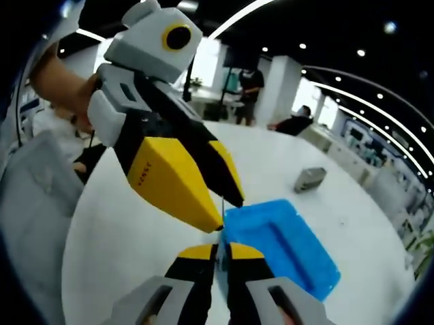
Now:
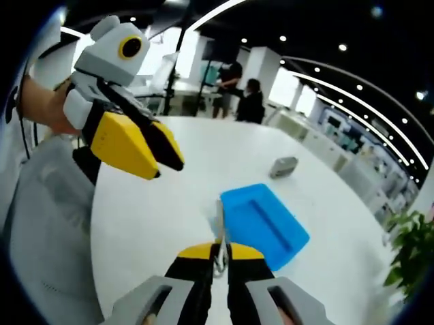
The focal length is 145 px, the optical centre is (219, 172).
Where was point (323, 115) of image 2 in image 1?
[345, 127]
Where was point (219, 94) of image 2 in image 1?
[241, 103]
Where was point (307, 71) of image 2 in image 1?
[328, 81]
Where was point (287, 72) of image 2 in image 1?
[308, 82]
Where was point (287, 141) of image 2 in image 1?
[312, 152]
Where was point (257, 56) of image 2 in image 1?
[279, 65]
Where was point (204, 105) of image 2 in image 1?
[226, 114]
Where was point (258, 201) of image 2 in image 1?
[277, 224]
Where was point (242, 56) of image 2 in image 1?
[263, 64]
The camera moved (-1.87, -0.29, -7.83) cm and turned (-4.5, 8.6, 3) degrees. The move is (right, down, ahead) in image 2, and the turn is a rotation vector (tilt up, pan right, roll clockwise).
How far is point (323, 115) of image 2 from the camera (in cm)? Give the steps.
Match in image 1: (345, 127)
Lens distortion: too large to triangulate
Estimated depth ≈ 464.5 cm
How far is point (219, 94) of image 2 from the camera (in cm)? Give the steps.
Match in image 1: (241, 103)
Lens distortion: too large to triangulate
Estimated depth ≈ 203.5 cm
